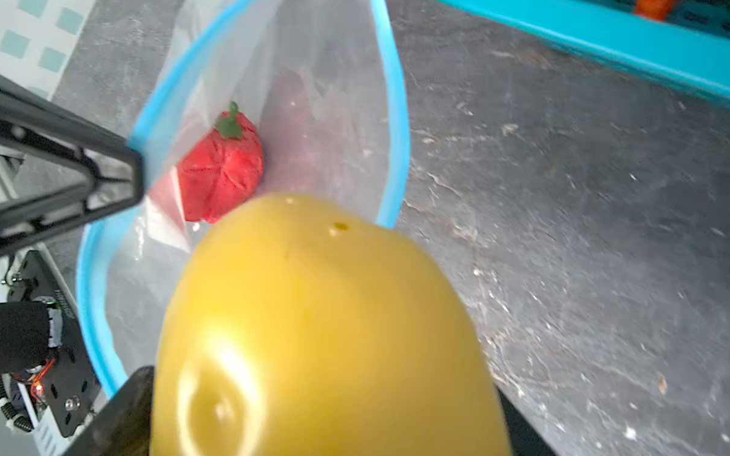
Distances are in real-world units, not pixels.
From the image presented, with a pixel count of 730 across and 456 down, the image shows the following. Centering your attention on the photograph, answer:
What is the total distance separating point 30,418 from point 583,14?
579mm

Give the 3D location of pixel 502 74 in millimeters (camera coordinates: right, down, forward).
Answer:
(81, -87, 246)

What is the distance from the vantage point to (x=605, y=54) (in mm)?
132

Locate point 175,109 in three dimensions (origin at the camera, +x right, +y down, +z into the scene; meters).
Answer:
(-0.058, -0.034, 0.114)

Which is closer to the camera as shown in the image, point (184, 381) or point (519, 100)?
point (184, 381)

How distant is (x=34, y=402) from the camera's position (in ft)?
1.381

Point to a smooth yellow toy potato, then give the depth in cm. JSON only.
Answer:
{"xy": [328, 368], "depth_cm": 5.6}

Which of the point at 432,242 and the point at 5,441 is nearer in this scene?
the point at 432,242

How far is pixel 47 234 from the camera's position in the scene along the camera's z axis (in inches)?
4.23

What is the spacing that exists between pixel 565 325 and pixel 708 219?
3.00 inches

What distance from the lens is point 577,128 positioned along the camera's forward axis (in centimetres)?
22.9

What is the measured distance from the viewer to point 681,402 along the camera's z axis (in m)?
0.210

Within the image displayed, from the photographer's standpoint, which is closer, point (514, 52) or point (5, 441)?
point (514, 52)

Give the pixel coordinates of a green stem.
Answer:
(229, 127)

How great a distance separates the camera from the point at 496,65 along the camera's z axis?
0.247 meters

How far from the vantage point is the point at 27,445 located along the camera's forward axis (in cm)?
41.3

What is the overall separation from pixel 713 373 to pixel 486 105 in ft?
0.493

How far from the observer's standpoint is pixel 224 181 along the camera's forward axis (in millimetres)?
277

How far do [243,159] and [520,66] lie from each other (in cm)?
18.6
